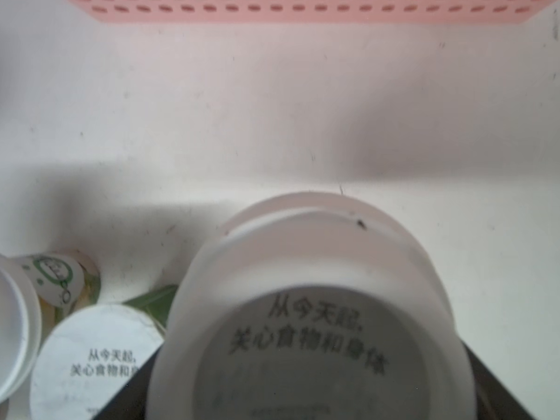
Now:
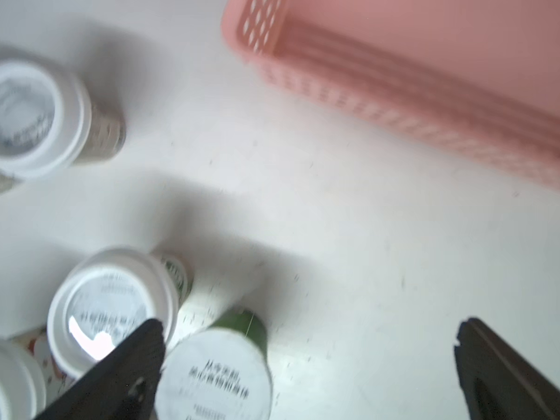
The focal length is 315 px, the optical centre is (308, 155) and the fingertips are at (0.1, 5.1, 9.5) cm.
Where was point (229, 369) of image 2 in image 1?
[119, 352]
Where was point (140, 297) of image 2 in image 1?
out of view
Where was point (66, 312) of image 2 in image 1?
out of view
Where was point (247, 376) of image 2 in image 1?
[141, 349]
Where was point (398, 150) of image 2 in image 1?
[293, 42]
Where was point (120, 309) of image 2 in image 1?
out of view
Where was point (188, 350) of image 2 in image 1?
[59, 345]
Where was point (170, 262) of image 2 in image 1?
[47, 258]
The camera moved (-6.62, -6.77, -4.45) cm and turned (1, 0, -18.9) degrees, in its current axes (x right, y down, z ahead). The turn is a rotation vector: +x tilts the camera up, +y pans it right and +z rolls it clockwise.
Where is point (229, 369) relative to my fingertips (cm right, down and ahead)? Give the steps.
Match in image 1: (119, 352)
Lens distortion: small
Without the rotation = (119, 352) rotated by (-1, 0, 18.9) degrees = (62, 287)
Parallax in x = 62 − 229 = -167 px
Pixels from centre = 62 − 308 = -246 px
Depth = (focal length × move right − pixels from centre × move ahead) ÷ parallax = (315 × (-6.62) − (-246) × (-4.45)) ÷ (-167) = (-2085.3 − 1094.7) ÷ (-167) = -3180 ÷ (-167) = 19.0 cm
Right of the camera ≈ -4.8 cm
Down from the camera ≈ 12.1 cm
From the fingertips = (right, down, depth) − fingertips = (-4.8, 12.1, 19.0) − (0.1, 5.1, 9.5) = (-4.9, 7.0, 9.5) cm
Is that point where the fingertips would close? no
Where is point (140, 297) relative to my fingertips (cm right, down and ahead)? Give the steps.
Match in image 1: out of view, so can't triangulate
Depth by eye ≈ 18.4 cm
Right of the camera ≈ -9.9 cm
Down from the camera ≈ 7.8 cm
From the fingertips = (right, down, depth) − fingertips = (-9.9, 7.8, 18.4) − (0.1, 5.1, 9.5) = (-10.0, 2.7, 8.9) cm
Is that point where the fingertips would close? no
